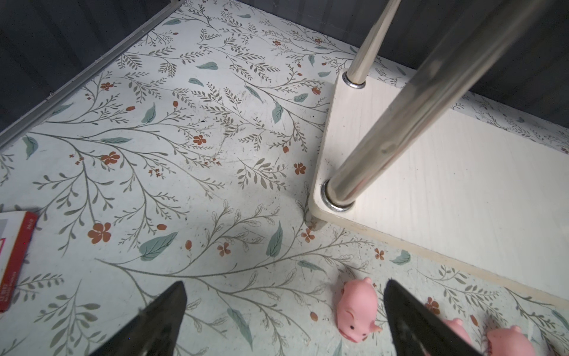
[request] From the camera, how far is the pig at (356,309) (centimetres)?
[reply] 17.1 centimeters
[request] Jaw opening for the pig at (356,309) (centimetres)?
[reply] 3.5 centimeters
